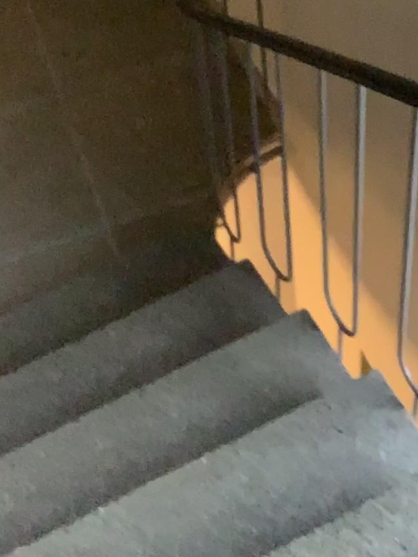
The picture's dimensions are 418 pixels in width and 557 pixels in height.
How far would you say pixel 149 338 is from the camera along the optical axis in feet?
9.44

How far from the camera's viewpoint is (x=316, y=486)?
2.22m

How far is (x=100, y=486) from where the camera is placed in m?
2.42

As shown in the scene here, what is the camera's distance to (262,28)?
2.96 meters

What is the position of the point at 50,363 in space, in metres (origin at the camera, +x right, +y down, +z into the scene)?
(-0.42, 0.22, 2.88)

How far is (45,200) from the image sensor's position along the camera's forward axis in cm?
356

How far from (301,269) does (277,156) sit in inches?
13.0

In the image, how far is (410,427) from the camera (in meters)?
2.23

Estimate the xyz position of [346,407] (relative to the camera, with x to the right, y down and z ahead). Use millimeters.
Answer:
(305, 284, 2386)

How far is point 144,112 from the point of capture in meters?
3.76

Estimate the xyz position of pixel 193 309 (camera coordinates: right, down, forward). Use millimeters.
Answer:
(-42, 82, 2953)

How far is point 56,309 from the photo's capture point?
3.19m

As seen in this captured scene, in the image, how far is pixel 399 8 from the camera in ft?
7.44
